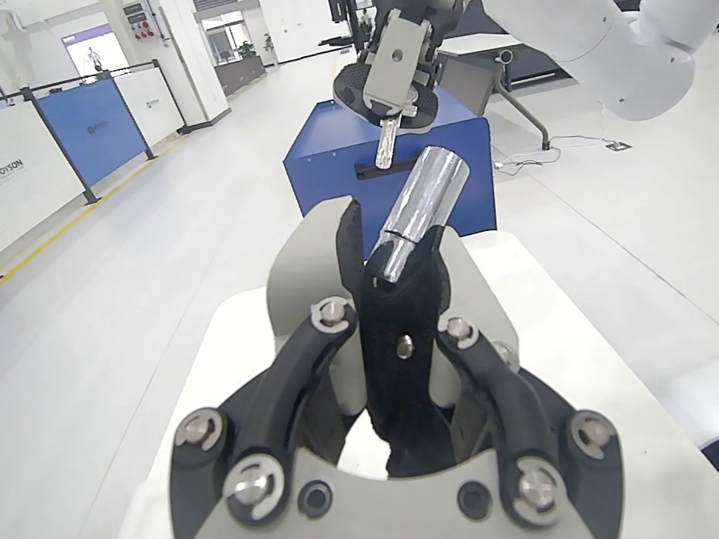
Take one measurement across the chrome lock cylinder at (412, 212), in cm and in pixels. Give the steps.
Real span ≈ 1.7 cm
Opposite edges: (395, 203), (437, 225)
Span in the image = √((437 - 395)² + (225 - 203)²) = 47 px
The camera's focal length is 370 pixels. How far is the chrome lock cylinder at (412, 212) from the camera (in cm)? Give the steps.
Distance from the camera = focal length · real span / span in the image = 370 · 1.7 / 47 = 13.4 cm
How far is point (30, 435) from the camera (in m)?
1.266
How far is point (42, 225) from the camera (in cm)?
333.2
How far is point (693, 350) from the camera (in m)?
1.120
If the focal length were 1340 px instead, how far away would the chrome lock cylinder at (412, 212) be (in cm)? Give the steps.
Distance from the camera = focal length · real span / span in the image = 1340 · 1.7 / 47 = 48.5 cm
